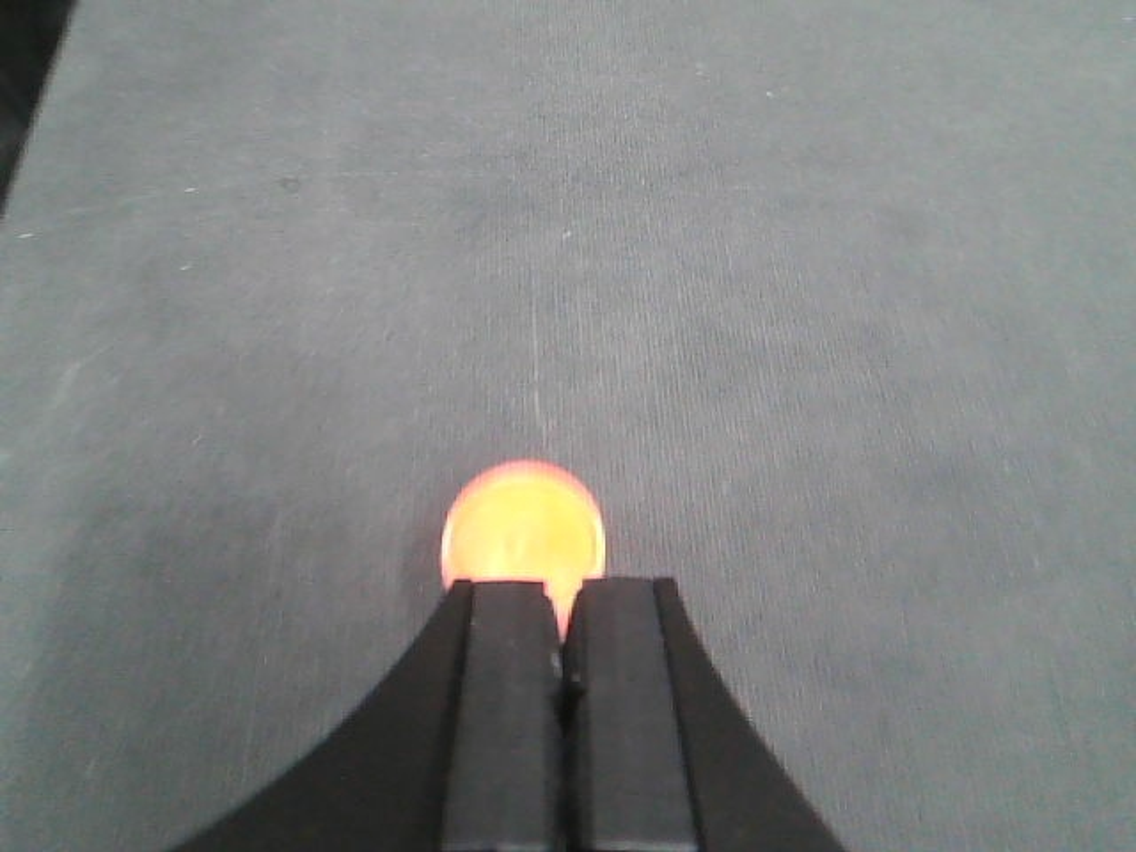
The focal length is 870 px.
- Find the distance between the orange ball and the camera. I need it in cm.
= 25.8
